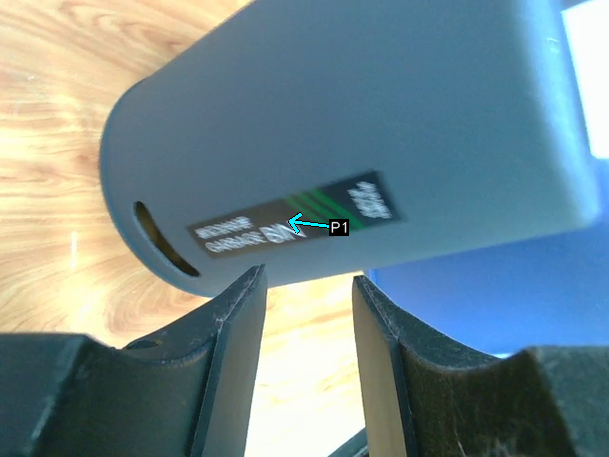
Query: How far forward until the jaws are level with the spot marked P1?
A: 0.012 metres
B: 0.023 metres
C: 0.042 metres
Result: C
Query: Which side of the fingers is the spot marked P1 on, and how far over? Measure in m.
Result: Left 0.010 metres.
